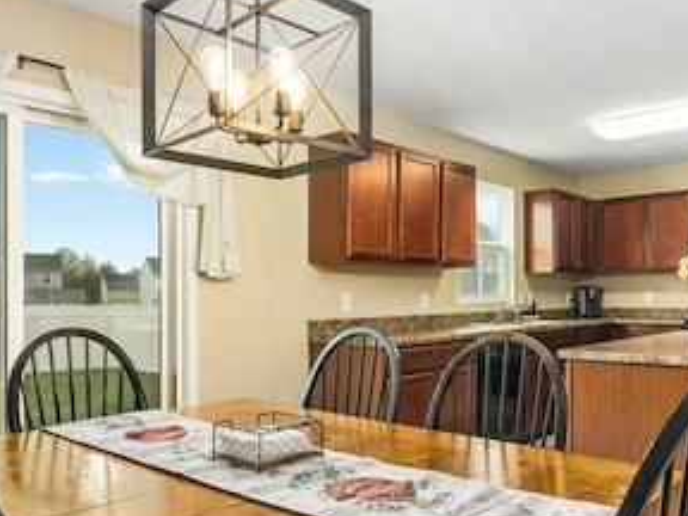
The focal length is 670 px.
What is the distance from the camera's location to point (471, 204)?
193 inches

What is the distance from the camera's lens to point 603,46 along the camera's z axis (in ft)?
10.9

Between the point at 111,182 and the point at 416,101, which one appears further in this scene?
the point at 416,101

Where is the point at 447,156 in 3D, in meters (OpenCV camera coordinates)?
(0.83, -0.77, 5.18)

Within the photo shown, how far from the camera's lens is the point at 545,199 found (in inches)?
226

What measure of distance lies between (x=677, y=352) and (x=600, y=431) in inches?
19.1

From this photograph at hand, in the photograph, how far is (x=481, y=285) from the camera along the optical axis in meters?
5.61

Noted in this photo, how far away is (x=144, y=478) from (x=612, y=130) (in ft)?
13.0

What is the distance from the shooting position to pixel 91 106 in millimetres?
3165

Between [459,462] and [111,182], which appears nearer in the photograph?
[459,462]

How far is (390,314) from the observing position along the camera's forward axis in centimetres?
467

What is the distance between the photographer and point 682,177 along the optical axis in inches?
230

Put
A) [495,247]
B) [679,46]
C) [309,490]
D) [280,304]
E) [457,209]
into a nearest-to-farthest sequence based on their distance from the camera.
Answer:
[309,490]
[679,46]
[280,304]
[457,209]
[495,247]

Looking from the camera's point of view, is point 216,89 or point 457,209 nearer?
point 216,89

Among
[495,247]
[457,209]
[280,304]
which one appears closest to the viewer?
[280,304]

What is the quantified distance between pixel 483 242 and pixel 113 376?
10.9ft

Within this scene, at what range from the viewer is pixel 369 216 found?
13.6 ft

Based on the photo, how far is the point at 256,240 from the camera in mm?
3815

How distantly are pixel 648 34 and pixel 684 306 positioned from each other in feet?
11.4

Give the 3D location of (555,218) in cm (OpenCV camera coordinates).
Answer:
(189, -34, 573)

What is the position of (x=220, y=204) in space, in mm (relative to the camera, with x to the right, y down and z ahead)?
(-585, -250, 3543)

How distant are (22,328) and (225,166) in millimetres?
1707

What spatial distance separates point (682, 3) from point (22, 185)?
293 centimetres
